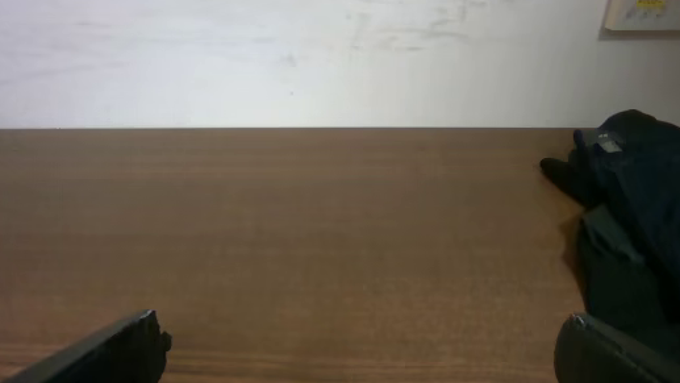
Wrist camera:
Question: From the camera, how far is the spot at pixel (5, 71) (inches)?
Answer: 23.7 inches

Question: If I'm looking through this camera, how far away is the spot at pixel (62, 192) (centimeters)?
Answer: 46.8 centimeters

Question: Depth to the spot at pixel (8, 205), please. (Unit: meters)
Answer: 0.448 meters

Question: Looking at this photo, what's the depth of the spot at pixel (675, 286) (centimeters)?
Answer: 30.3 centimeters

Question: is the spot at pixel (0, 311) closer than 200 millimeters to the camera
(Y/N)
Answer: N

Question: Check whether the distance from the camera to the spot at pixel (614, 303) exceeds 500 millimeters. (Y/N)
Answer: N

